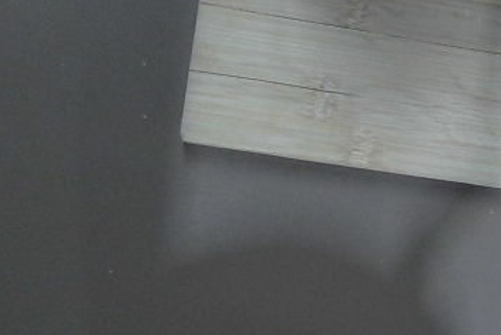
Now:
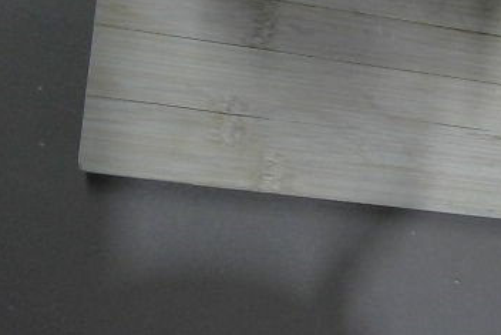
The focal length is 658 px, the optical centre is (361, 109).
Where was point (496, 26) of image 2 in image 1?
out of view
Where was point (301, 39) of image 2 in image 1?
[392, 20]
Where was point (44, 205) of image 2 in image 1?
[146, 174]
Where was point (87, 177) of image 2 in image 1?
[186, 148]
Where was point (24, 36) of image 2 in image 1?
[133, 14]
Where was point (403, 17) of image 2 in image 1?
[490, 1]
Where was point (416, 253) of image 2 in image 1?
[494, 231]
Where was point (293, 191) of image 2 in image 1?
[381, 166]
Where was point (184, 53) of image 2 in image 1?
[282, 31]
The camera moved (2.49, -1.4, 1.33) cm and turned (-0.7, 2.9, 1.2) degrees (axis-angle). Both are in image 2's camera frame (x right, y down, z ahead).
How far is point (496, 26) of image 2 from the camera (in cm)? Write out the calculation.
Match in image 1: out of view, so can't triangulate
Depth by eye ≈ 30.8 cm
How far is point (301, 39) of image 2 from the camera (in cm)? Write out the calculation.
Match in image 1: (392, 20)
Lens distortion: small
Without the rotation = (392, 20) rotated by (0.7, -2.9, -1.2) degrees = (357, 12)
Shift in x = 357 - 301 = 56 px
Pixels from centre = 357 - 361 = -4 px
Depth = (focal length × move right - pixels from centre × move ahead) / shift = (658 × 2.49 - (-4) × 1.33) / 56 = (1638.42 - (-5.32)) / 56 = 1643.74 / 56 = 29.4 cm
